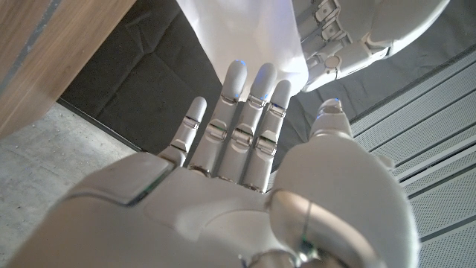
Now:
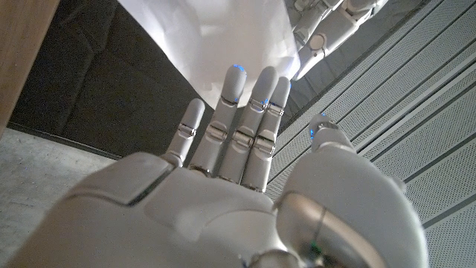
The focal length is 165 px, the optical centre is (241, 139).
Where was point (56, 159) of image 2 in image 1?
[85, 138]
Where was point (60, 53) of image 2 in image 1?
[117, 48]
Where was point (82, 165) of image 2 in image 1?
[105, 149]
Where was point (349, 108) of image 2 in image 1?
[366, 149]
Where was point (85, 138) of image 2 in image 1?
[115, 124]
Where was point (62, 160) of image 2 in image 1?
[90, 140]
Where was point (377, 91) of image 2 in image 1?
[398, 139]
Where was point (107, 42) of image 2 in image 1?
[157, 46]
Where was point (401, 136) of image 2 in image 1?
[422, 189]
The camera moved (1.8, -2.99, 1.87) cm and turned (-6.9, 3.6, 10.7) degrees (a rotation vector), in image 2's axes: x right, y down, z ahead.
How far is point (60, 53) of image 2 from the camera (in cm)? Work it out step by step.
Same point in image 1: (117, 48)
Lens distortion: small, but non-square pixels can throw off triangulation
Depth by eye ≈ 45.5 cm
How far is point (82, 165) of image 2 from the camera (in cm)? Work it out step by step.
Same point in image 1: (105, 149)
Lens distortion: small
Without the rotation = (105, 149) rotated by (6.9, -3.6, -10.7) degrees = (91, 156)
Disparity in x = 91 − 82 = 9 px, too small to triangulate
Depth by eye ≈ 66.3 cm
